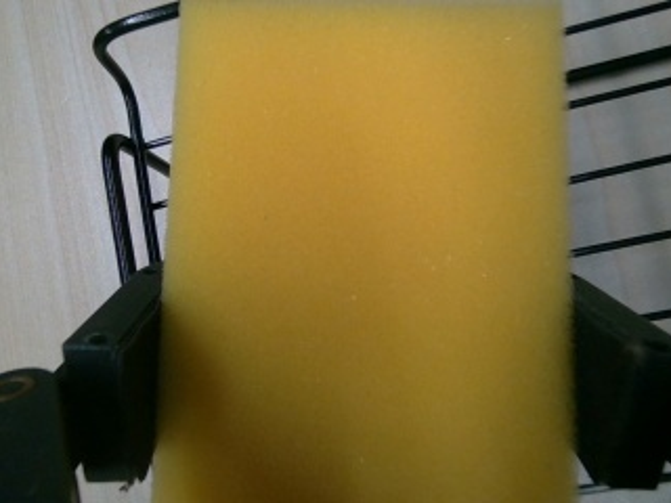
Along the camera's viewing axis, the point at (665,45) is 14 centimetres out.
The estimated depth of the sponge at (365,263) from the camera is 6 centimetres.
Along the camera's viewing axis, the point at (336,101) is 7 centimetres out.
The camera is separated from the point at (208,86) by 7 centimetres.
The point at (284,189) has a depth from the camera of 6 centimetres.
The point at (433,474) appears at a camera distance of 6 centimetres.
The depth of the point at (481,474) is 6 centimetres.
